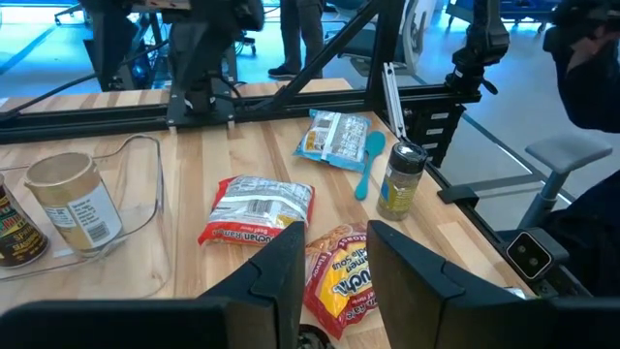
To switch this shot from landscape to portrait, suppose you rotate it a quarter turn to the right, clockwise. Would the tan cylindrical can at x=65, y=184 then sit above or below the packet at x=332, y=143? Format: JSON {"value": "above"}
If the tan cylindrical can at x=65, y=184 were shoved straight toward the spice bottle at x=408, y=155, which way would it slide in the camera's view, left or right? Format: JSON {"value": "right"}
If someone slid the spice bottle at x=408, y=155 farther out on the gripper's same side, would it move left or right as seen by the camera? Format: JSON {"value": "right"}
